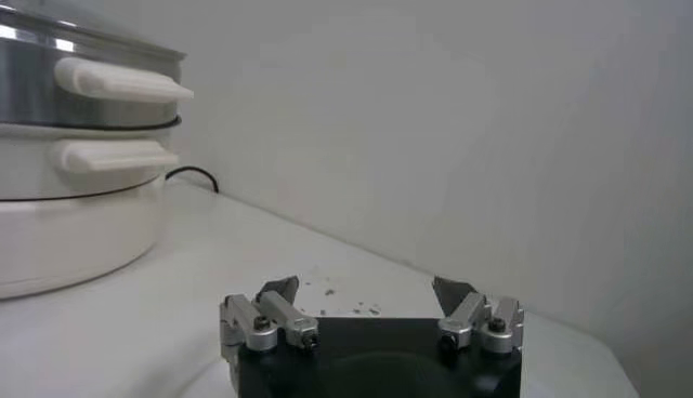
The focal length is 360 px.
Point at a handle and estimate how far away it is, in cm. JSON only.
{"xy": [92, 79], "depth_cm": 24.2}
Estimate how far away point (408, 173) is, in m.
0.512
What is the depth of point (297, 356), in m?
0.140
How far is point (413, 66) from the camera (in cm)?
48.3
